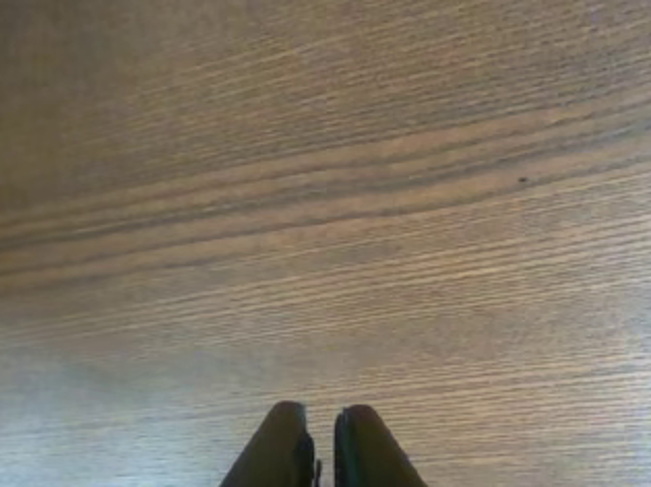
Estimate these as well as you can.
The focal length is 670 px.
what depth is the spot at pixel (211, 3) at About 24.9 centimeters from the camera.
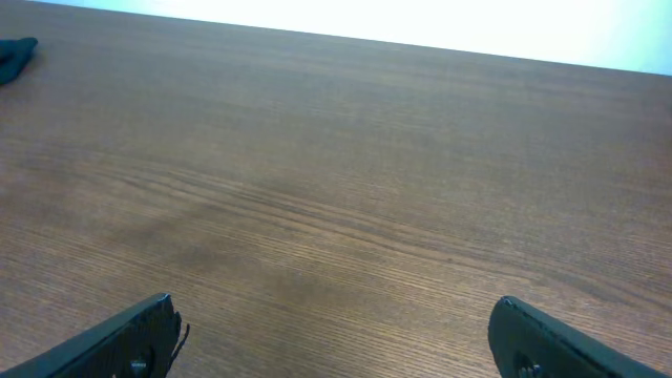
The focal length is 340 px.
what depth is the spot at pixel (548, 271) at About 26.0 centimeters from the camera.
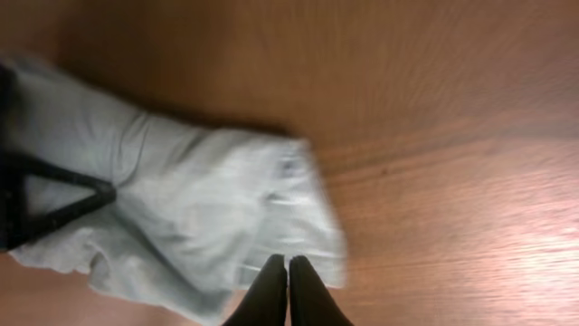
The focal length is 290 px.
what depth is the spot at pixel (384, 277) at About 22.9 centimeters from the camera.
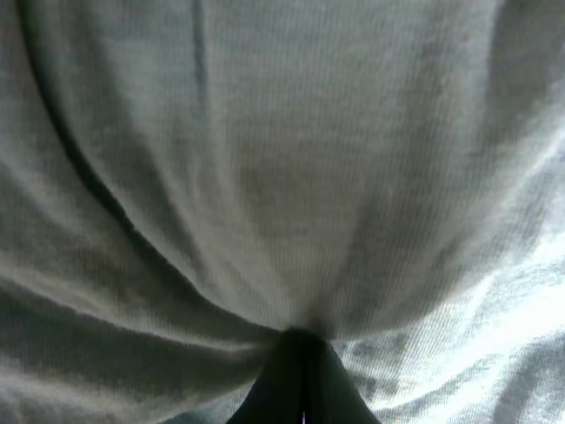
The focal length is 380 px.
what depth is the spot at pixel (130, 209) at About 8.5 centimeters from the camera.
